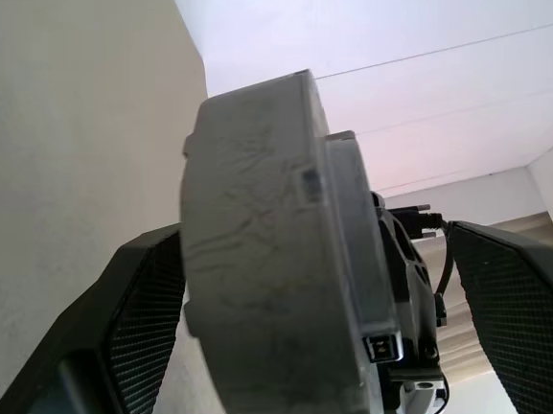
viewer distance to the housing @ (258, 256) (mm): 69
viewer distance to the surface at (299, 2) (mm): 622
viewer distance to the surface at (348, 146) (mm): 87
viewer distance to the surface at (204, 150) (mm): 79
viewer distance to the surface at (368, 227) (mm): 75
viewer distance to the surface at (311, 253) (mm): 67
